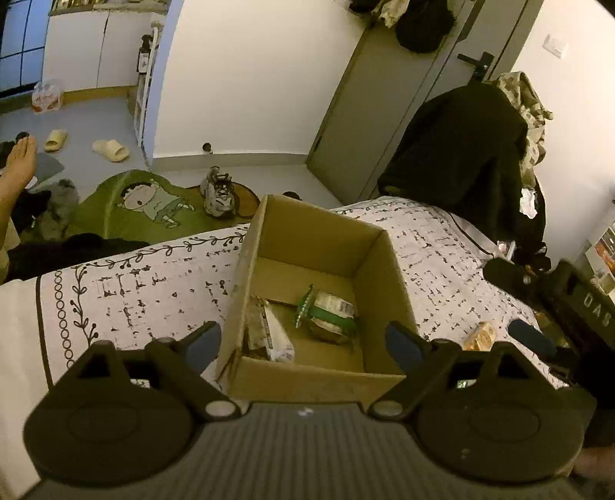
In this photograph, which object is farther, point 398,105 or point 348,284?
point 398,105

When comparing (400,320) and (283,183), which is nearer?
(400,320)

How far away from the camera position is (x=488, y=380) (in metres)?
0.061

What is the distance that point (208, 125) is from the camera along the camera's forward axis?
1.132 meters

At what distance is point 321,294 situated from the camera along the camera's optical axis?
315mm

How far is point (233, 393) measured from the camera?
0.204 m

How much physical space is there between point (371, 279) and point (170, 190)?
100.2cm

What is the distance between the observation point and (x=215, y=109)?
108.7cm

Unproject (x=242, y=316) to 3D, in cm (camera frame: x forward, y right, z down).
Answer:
(18.6, -4.2, 4.0)

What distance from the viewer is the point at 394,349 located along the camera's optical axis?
11.6cm

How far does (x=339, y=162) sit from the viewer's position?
146.0 cm

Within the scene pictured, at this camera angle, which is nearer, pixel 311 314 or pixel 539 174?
pixel 311 314

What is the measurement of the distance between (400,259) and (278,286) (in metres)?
0.229

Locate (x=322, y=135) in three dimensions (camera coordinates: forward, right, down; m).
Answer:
(1.513, 0.099, -0.684)

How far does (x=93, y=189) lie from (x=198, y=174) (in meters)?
0.490

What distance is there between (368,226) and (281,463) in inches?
12.24

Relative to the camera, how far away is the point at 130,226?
2.822 ft

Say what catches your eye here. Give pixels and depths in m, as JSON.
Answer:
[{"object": "pale packet", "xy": [267, 333], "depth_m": 0.228}, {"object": "door", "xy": [384, 99], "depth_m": 1.165}, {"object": "open cardboard box", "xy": [379, 265], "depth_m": 0.327}, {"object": "orange snack packet", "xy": [479, 335], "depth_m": 0.361}, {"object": "patterned bedspread", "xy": [154, 284], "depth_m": 0.280}, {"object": "green cartoon rug", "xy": [146, 207], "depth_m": 0.947}]
